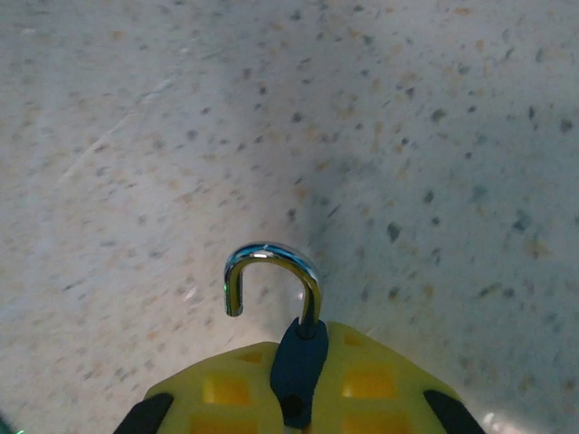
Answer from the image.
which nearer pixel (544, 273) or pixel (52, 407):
Pixel (544, 273).
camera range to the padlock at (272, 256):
2.9 in.
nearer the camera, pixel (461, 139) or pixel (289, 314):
Pixel (461, 139).
